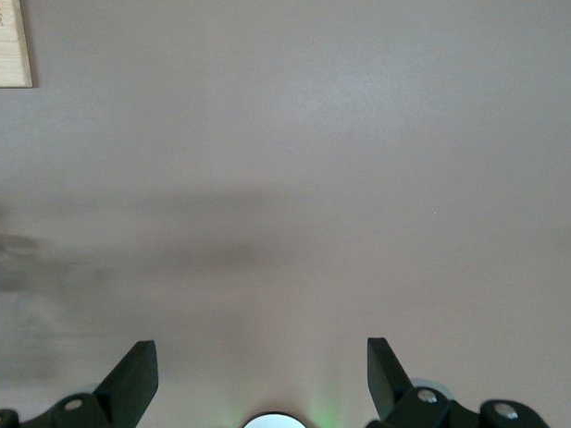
How far off is point (6, 334) from whoever took this picture? A rough figure will do. Spell it out.
Twenty-seven inches

Of point (487, 363) and point (460, 43), which one is farther from the camera?
Point (487, 363)

How far does the camera sit from point (283, 321)? A rough figure will do. Spell it out.
Twenty-six inches

Estimate depth: point (400, 197). A rough figure will do. Spell it out.
Twenty-three inches

